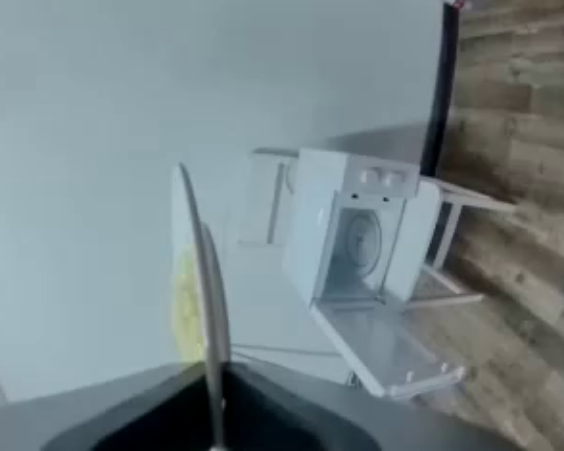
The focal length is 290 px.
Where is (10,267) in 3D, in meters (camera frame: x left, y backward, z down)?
(1.085, -0.852, 0.189)

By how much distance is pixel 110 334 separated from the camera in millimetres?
1084

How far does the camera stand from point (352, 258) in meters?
1.005

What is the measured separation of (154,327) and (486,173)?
144.9 centimetres

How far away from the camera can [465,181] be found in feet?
3.568

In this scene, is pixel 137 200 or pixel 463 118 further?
pixel 463 118

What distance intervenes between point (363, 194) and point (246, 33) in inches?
25.00

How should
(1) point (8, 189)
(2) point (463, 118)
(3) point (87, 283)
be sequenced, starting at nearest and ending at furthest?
(1) point (8, 189) → (3) point (87, 283) → (2) point (463, 118)

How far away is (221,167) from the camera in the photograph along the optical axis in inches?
38.20

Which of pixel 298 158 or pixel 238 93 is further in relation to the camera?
pixel 298 158

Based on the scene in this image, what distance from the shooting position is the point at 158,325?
113.0cm

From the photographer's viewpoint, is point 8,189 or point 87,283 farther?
point 87,283

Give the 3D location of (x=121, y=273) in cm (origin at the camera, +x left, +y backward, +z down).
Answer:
(61.4, -100.2, 19.4)

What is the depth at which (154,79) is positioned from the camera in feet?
2.632

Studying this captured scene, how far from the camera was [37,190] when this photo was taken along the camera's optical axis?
798mm

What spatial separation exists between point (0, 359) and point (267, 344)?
54.51 inches

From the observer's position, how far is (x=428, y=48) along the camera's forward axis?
3.368 feet

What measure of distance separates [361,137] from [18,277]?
1497 millimetres

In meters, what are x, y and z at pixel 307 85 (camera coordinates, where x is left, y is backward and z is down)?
(-0.102, -0.953, -0.483)

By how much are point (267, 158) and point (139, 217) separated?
1.663 ft

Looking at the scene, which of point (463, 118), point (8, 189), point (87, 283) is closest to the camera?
point (8, 189)

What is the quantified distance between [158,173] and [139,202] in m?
0.128

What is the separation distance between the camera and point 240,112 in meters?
0.923
